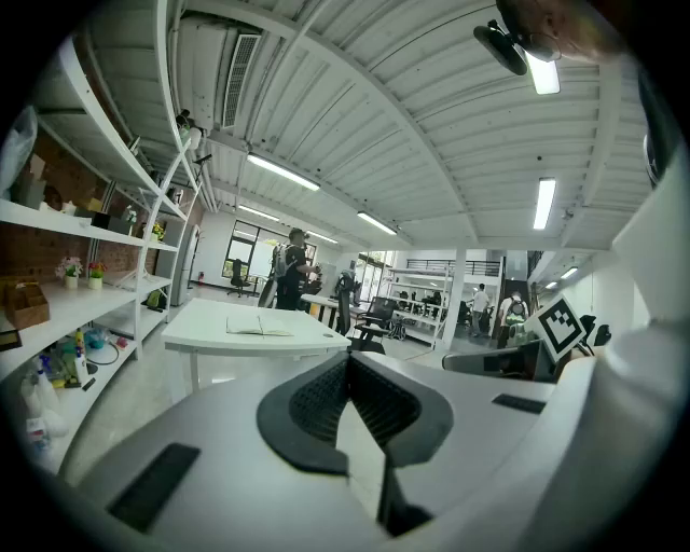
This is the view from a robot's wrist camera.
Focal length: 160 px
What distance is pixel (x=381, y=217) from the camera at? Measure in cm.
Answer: Roughly 380.6 cm.
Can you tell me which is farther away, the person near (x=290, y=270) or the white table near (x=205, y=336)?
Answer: the person
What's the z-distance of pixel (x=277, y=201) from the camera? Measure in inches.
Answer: Close to 155.7 in.
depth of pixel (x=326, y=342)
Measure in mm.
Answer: Maybe 727 mm.
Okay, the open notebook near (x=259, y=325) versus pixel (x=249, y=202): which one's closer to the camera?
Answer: That would be the open notebook near (x=259, y=325).
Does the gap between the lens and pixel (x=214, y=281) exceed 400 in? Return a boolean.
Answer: false
